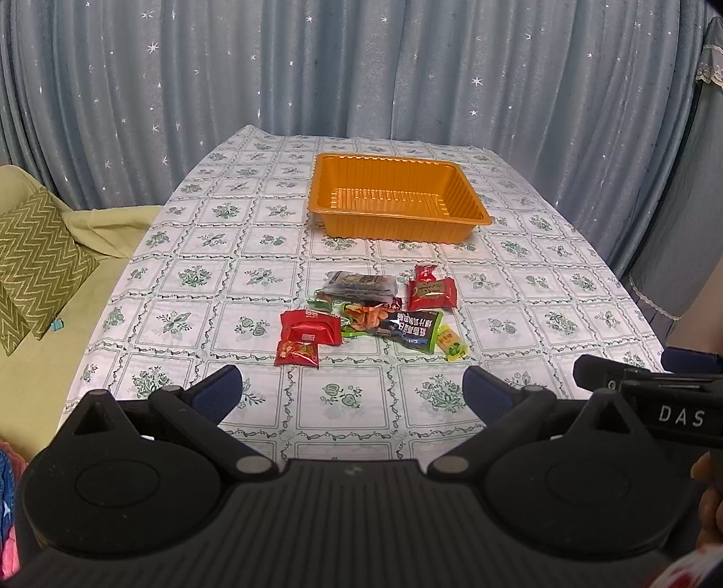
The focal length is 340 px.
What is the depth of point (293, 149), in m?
0.806
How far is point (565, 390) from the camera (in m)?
0.322
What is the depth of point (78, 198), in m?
0.955
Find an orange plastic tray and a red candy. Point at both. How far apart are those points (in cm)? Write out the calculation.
Orange plastic tray: at (362, 196), depth ≈ 62.0 cm
Red candy: at (428, 292), depth ≈ 39.7 cm
Offset in the image plane ≈ 18.9 cm
Depth offset = 62.0 − 39.7 = 22.3 cm
Straight-line distance = √(offset in the image plane² + depth offset²) = √(18.9² + 22.3²) = 29.2 cm
